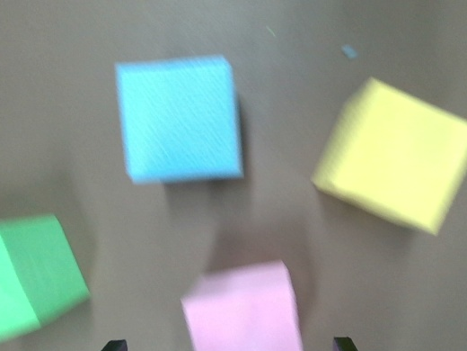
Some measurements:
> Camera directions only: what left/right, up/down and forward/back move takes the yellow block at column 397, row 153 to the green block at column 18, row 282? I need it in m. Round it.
left by 0.21 meters / down by 0.07 meters / forward by 0.02 meters
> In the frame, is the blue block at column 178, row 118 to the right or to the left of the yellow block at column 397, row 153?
left
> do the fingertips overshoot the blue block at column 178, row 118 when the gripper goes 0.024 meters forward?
no
